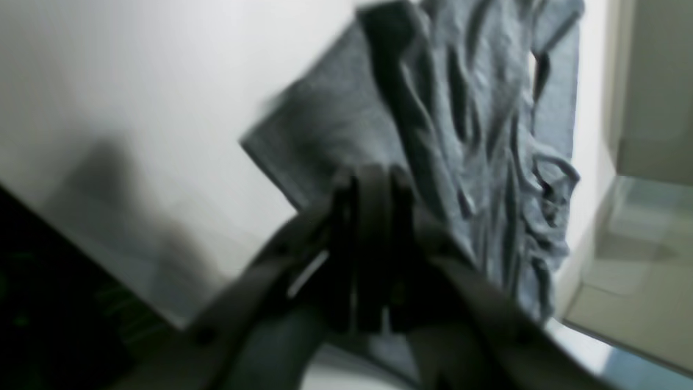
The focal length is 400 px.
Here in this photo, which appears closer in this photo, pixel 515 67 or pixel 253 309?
pixel 253 309

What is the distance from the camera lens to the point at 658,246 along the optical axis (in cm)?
81.8

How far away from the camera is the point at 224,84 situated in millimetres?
202

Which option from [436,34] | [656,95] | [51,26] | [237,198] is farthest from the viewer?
[656,95]

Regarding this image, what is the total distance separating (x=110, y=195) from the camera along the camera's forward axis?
17.7 centimetres

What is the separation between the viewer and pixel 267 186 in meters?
0.23

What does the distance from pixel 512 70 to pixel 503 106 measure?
0.03m

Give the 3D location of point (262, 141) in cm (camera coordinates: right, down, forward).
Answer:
(-4.6, -2.9, 22.3)

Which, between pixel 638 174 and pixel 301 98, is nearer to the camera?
pixel 301 98

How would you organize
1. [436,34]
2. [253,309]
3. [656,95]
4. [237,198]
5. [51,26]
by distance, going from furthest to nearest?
[656,95] > [436,34] > [237,198] > [51,26] > [253,309]

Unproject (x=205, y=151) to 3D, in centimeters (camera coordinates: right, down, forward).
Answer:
(-7.0, -2.1, 20.3)

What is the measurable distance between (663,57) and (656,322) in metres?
0.50

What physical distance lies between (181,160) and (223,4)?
3.02 inches

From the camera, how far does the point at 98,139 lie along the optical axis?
0.17m

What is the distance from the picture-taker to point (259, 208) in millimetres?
230

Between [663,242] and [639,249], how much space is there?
0.05 m

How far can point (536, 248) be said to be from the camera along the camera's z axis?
1.856 feet

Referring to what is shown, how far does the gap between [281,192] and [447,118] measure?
164mm

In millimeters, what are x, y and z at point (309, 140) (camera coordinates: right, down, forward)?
(-22, -33, 245)

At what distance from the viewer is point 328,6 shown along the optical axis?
23.5 cm

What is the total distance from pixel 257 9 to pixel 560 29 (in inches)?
15.27

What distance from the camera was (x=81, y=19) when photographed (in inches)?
6.28
